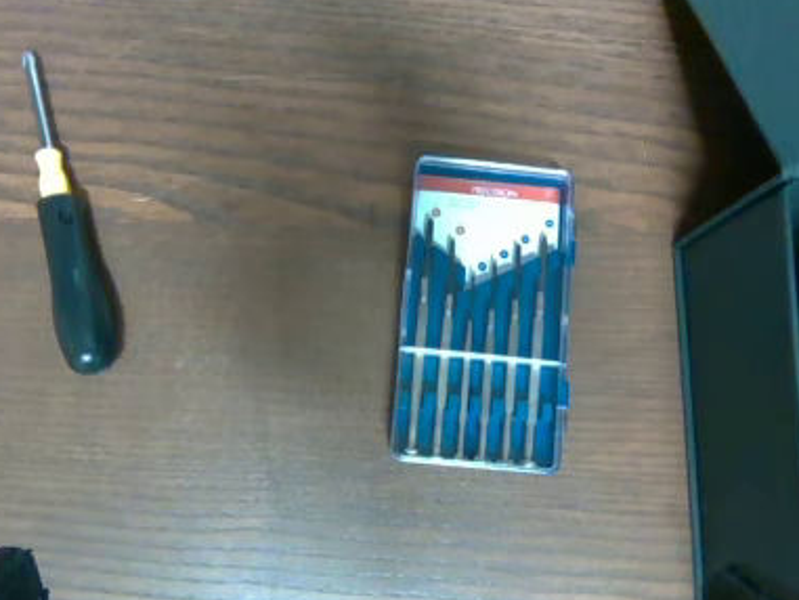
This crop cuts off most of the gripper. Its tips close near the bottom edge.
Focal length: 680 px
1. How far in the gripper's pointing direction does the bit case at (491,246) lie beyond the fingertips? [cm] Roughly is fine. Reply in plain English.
For the fingertips to be even with the bit case, the arm must advance 22 centimeters.
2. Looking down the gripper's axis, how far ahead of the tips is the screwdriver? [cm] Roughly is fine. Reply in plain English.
Looking down the gripper's axis, the fingertips are behind the screwdriver by 19 centimeters.
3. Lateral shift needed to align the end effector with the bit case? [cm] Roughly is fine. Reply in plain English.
The side-to-side move that centers the gripper on the bit case is 5 centimeters to the right.
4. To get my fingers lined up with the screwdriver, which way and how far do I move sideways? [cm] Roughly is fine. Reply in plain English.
To be in line with the screwdriver, the fingertips should slide 12 centimeters to the left.
